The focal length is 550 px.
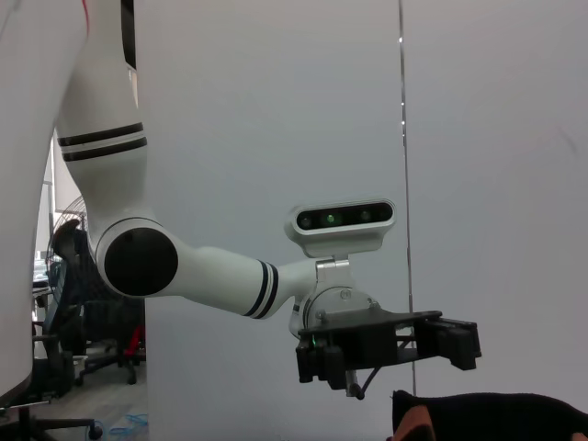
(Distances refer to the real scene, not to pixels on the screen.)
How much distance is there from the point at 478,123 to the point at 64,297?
11.364 feet

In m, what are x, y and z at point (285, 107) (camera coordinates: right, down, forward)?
(-0.022, -0.168, 0.819)

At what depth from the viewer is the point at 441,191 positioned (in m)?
0.800

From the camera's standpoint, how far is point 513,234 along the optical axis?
79.0 centimetres

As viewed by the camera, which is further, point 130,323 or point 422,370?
point 130,323

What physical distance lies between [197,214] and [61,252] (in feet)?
10.286

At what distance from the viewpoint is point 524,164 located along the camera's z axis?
0.791m

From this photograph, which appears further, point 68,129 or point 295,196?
point 295,196

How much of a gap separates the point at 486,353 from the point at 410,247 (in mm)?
182

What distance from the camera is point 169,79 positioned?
83.3 cm

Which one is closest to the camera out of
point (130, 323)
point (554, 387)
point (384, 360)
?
point (384, 360)

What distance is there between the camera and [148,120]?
2.734 ft

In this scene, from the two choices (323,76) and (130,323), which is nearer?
(323,76)

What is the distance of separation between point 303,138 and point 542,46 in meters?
0.359

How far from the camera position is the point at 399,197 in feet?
2.636

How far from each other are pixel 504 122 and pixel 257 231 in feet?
1.266

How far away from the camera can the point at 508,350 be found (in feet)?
2.584

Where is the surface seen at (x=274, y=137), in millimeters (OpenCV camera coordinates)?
(-38, -125, 819)

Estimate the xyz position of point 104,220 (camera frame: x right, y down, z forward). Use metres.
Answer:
(-0.166, -0.002, 0.475)

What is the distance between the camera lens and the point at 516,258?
31.07 inches

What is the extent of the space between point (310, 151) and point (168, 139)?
212 mm

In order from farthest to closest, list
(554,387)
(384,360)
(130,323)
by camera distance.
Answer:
(130,323) → (554,387) → (384,360)

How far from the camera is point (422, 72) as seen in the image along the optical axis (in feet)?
2.635
